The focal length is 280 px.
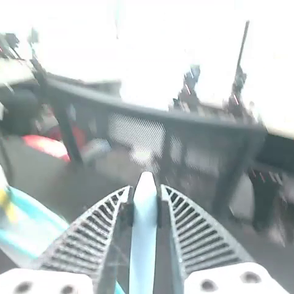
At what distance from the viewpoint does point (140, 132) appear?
0.612m

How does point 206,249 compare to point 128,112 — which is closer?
point 206,249

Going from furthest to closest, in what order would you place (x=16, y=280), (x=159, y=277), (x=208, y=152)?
1. (x=208, y=152)
2. (x=159, y=277)
3. (x=16, y=280)

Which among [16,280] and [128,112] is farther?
[128,112]

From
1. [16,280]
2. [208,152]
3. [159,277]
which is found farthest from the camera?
[208,152]

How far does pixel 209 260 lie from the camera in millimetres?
84

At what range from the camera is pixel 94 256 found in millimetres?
86

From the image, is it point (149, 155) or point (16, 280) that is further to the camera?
point (149, 155)

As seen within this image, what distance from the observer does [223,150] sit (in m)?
0.532

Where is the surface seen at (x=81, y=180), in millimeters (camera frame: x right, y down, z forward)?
(-148, 75, 637)

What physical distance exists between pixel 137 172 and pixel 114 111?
161mm

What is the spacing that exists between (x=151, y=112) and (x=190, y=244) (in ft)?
1.577

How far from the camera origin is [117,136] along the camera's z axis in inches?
25.46

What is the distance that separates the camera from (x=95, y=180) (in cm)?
64.0

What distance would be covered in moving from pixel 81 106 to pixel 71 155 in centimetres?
14.8

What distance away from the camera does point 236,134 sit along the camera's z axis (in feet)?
1.654

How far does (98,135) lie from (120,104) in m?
0.124

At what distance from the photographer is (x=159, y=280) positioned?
38.2 cm

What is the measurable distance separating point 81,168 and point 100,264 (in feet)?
2.037

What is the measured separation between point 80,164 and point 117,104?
0.670 feet

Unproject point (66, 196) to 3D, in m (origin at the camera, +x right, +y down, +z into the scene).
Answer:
(-0.163, 0.100, 0.573)

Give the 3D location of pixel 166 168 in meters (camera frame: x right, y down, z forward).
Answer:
(0.043, 0.047, 0.618)

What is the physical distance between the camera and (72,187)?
604 millimetres
